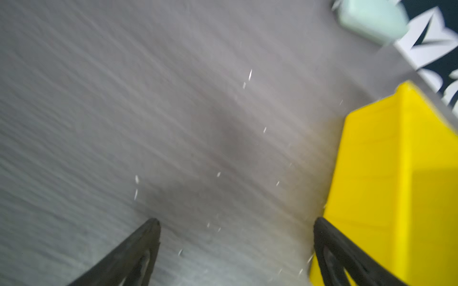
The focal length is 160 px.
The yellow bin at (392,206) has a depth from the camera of 13.2 cm.
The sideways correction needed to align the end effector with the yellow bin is 13.4 cm right.
